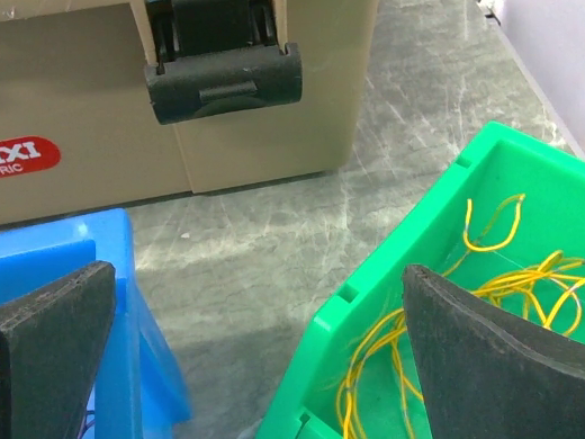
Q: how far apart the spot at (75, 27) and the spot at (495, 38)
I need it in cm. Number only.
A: 35.6
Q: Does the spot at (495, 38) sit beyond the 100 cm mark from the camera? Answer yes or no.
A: No.
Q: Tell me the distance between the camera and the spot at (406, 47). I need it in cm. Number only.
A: 41.8
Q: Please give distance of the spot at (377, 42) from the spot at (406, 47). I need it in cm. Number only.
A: 2.6
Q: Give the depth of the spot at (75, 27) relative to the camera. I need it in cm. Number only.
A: 20.1
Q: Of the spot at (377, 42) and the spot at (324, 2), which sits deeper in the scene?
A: spot at (377, 42)
